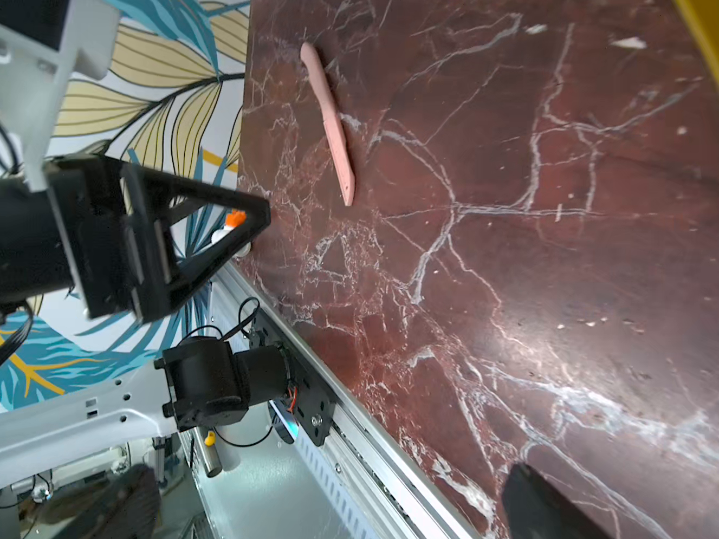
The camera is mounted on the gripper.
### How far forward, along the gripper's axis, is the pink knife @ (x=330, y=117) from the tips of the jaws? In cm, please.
32.3 centimeters forward.

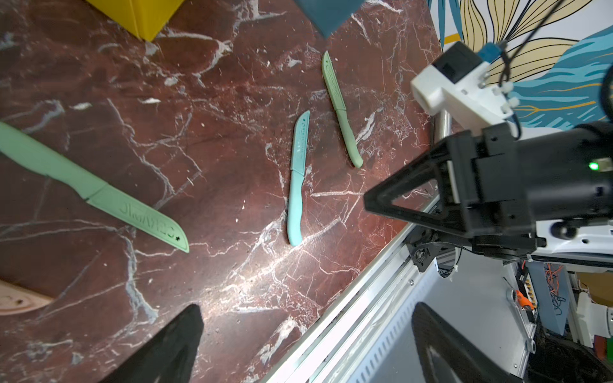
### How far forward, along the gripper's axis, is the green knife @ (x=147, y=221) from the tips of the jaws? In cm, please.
9.9 centimeters forward.

